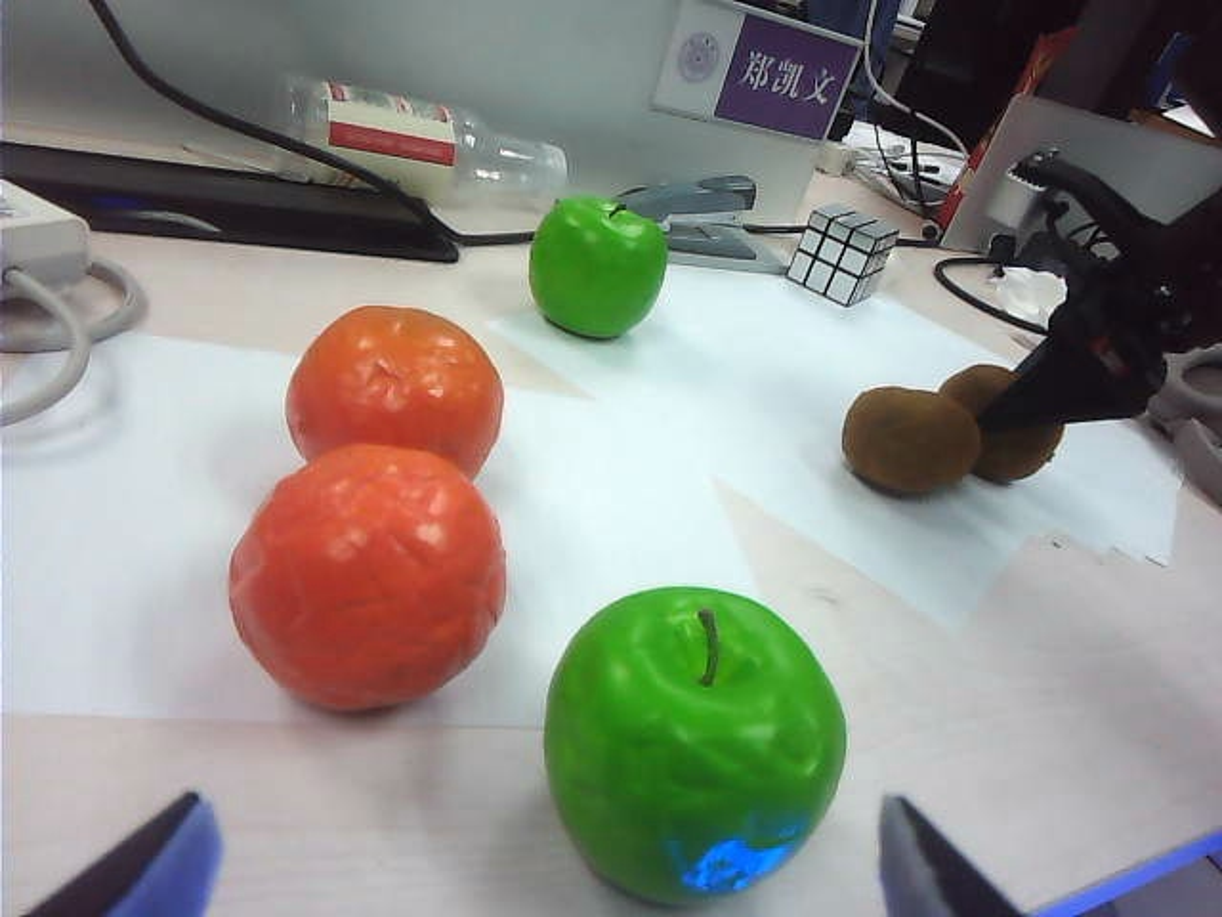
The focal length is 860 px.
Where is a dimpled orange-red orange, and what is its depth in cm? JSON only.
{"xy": [367, 572], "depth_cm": 22.6}
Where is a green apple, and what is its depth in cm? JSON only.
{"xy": [694, 726], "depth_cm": 20.7}
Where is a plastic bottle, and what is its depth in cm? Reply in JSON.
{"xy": [430, 148], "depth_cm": 58.7}
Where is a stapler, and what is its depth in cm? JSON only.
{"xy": [701, 211], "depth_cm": 67.6}
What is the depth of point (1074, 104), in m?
1.027
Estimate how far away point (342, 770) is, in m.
0.245
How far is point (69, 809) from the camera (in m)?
0.216
